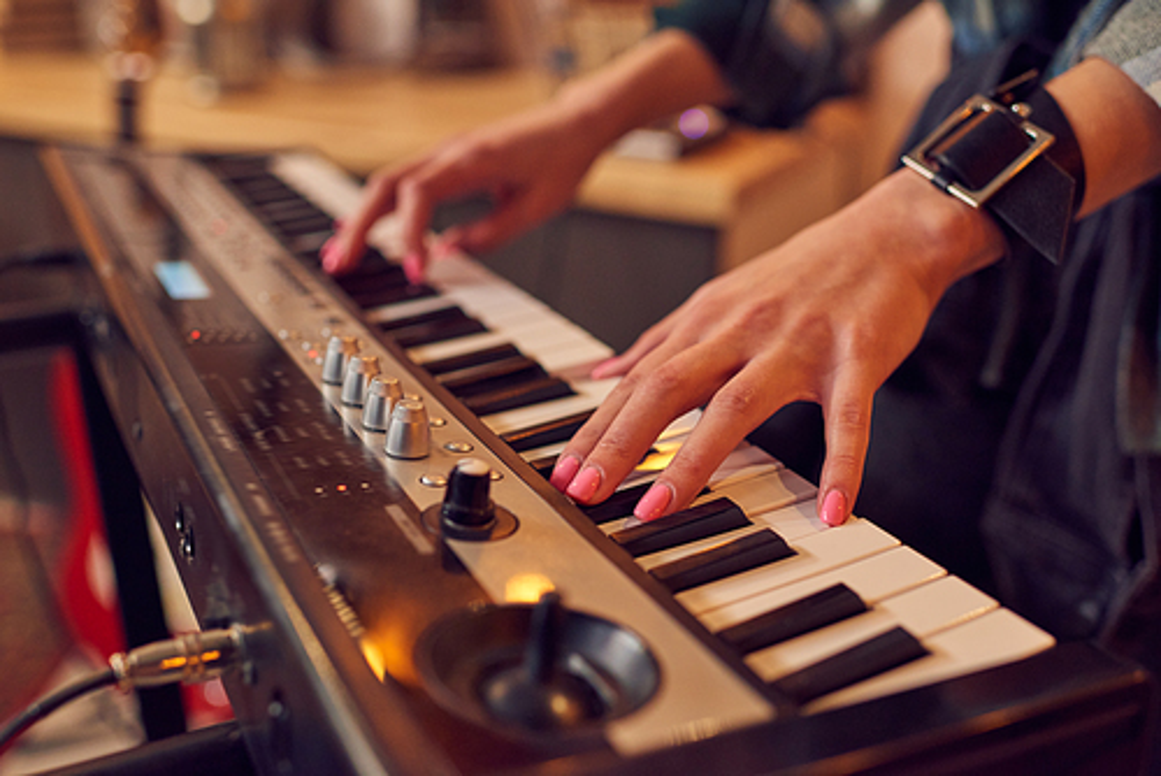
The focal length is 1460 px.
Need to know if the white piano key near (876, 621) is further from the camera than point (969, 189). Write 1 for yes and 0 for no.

0

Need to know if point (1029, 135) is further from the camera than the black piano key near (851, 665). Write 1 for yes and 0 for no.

1

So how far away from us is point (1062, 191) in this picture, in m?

About 0.68 m.

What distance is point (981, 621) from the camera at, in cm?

Looks like 55 cm.

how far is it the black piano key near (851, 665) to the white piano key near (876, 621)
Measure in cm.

It comes to 3 cm.

